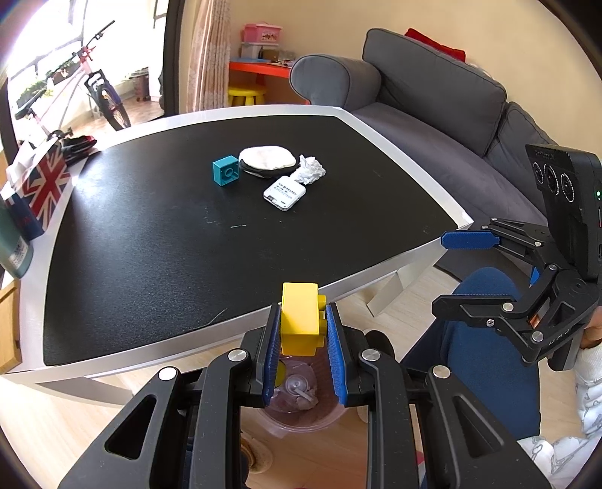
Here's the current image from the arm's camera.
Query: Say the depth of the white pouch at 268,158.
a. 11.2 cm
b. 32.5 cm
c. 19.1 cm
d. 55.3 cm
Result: b
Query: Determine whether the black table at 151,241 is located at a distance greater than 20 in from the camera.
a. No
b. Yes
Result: a
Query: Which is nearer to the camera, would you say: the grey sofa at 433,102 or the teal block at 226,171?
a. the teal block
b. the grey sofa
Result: a
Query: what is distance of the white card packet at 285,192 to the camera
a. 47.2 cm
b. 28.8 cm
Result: b
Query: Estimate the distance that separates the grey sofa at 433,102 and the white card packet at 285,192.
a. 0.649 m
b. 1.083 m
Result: b
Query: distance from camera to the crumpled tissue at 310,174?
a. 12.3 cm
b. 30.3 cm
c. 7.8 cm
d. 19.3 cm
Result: b
